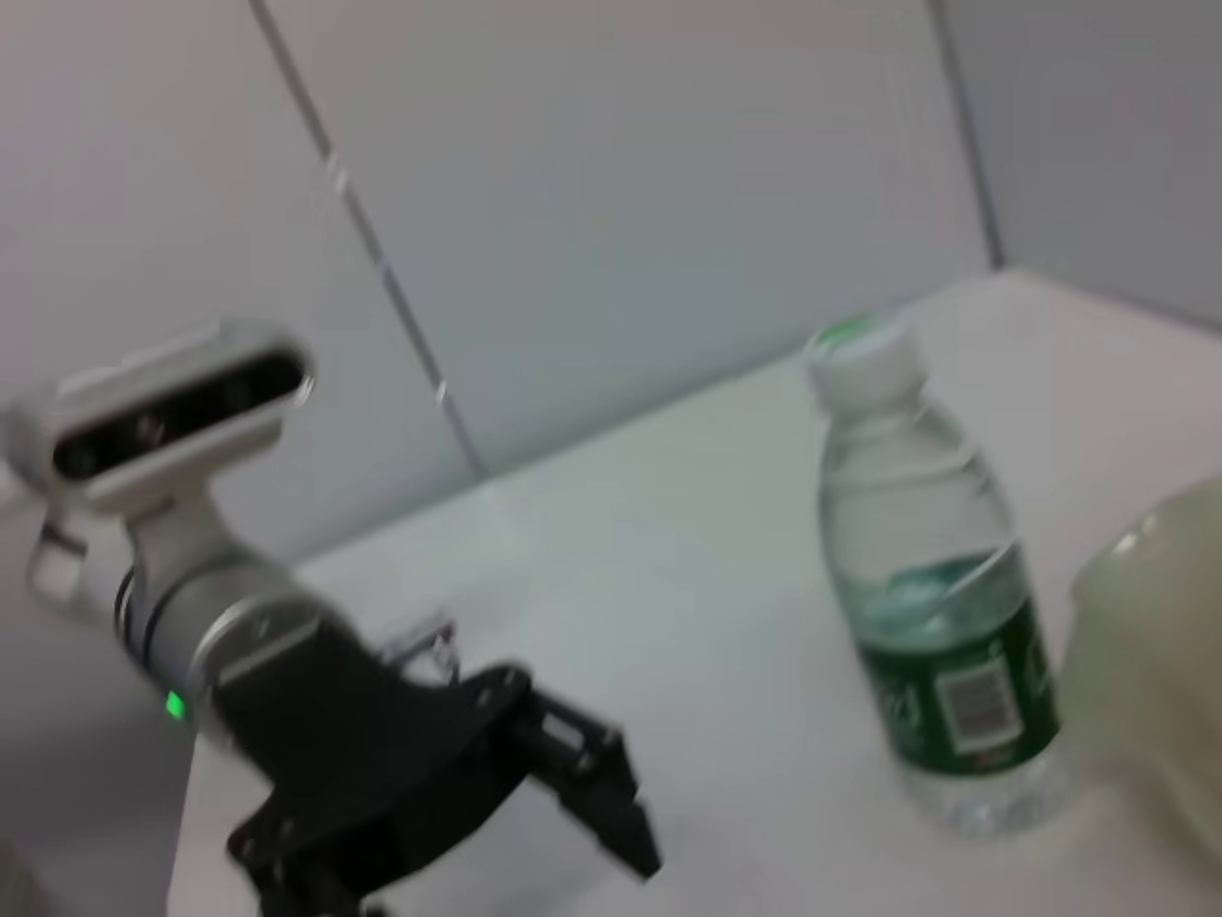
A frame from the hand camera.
The breadth of the bottle is about 6 centimetres.
Judging from the image, the bottle is about 18 centimetres long.
Looking through the camera, the bottle is about 35 centimetres away.
